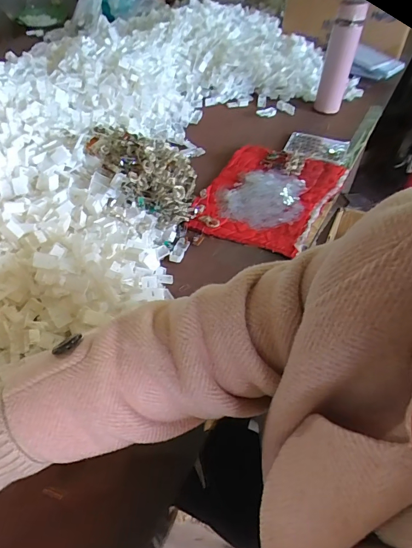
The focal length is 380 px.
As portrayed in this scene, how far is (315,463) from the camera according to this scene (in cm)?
21.9

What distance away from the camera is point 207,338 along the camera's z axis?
276 millimetres

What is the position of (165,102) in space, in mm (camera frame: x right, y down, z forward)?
(-96, -407, 902)

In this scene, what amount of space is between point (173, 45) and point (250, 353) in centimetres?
101.3

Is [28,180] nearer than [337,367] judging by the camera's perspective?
No

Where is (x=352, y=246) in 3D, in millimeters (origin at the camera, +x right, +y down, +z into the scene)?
(85, -16, 219)

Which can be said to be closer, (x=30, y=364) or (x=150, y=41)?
(x=30, y=364)

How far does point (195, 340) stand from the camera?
0.27 metres

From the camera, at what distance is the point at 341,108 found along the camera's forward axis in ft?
3.33

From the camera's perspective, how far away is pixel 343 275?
0.710 feet

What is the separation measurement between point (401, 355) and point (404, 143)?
7.305 feet

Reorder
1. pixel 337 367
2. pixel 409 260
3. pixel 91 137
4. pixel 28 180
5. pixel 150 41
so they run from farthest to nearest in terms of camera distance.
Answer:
pixel 150 41 → pixel 91 137 → pixel 28 180 → pixel 337 367 → pixel 409 260

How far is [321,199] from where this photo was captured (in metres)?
0.71

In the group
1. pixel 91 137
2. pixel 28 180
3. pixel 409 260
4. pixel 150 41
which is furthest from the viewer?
pixel 150 41

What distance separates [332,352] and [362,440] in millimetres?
47

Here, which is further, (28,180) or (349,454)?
(28,180)

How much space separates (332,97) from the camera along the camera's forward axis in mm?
958

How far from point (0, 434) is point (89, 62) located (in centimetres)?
81.2

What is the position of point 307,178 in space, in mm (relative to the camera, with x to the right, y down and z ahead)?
(203, -191, 759)

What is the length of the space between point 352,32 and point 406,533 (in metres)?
0.94

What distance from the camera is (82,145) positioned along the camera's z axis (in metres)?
0.60

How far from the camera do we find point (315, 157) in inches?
31.82

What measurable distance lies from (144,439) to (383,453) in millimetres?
194
